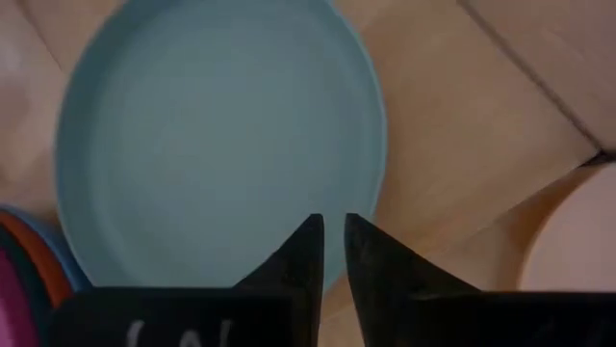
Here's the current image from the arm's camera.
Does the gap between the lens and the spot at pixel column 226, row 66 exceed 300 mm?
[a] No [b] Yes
a
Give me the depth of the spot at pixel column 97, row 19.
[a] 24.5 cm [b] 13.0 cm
a
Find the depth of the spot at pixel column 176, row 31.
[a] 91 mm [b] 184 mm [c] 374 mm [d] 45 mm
b
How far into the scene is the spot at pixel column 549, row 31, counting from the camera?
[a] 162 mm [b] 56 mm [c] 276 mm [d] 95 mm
a
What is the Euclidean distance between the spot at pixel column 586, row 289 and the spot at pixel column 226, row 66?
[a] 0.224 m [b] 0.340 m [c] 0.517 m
a
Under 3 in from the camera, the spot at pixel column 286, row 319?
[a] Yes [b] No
a
